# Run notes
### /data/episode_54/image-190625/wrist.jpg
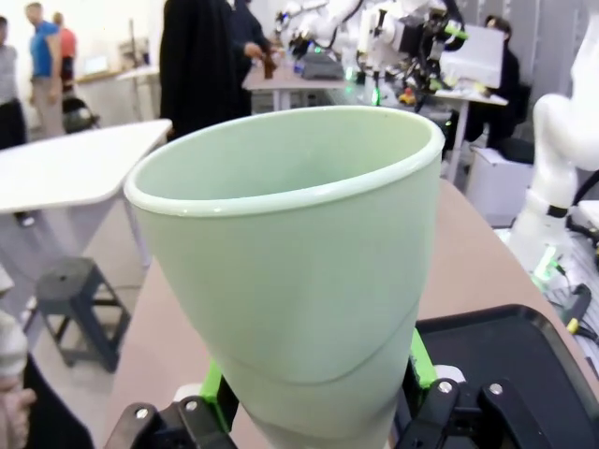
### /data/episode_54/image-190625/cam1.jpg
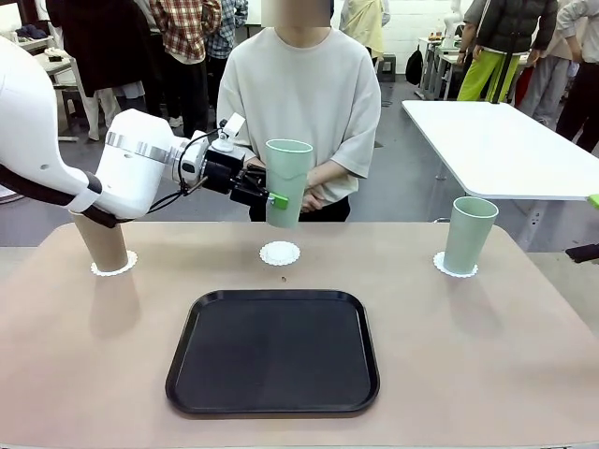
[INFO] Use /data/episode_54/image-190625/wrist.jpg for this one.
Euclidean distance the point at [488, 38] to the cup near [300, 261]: 2.14 meters.
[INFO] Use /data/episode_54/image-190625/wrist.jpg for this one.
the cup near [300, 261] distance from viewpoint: 0.06 meters.
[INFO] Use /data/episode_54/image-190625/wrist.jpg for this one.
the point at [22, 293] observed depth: 1.52 meters.
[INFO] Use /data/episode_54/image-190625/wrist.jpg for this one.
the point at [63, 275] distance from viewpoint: 1.13 meters.
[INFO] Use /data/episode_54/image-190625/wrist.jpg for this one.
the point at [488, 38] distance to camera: 1.52 meters.
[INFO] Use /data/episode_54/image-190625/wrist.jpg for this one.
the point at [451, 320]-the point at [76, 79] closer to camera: The point at [451, 320].
